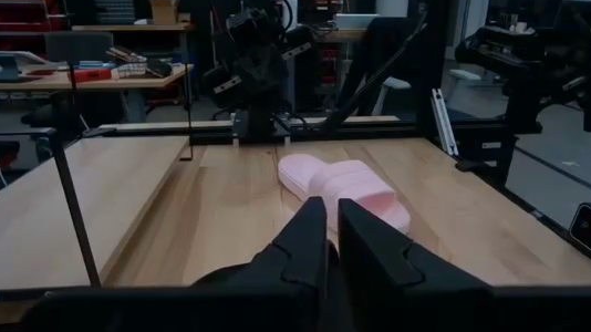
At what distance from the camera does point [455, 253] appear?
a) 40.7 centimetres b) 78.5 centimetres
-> a
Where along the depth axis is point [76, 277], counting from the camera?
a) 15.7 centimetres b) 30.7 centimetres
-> b
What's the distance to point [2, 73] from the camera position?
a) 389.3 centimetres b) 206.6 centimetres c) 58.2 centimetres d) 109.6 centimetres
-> b
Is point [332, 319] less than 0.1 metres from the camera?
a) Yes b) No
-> b
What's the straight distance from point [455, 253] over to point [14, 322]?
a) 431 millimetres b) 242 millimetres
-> a
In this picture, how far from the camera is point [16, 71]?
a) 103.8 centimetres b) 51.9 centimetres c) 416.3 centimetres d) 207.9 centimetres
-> d
